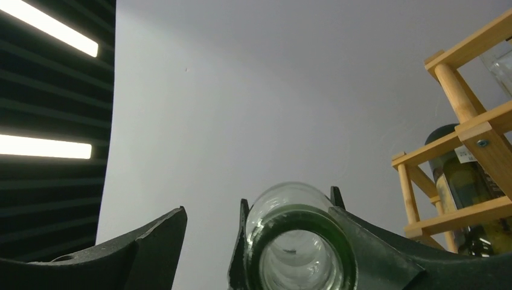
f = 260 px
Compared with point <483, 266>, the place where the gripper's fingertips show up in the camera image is higher.
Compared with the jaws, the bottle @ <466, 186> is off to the right.
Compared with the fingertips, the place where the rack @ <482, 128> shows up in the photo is higher.
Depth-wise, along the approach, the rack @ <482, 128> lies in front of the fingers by 61 millimetres.
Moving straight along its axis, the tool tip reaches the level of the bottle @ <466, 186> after 109 millimetres.
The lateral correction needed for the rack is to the right.
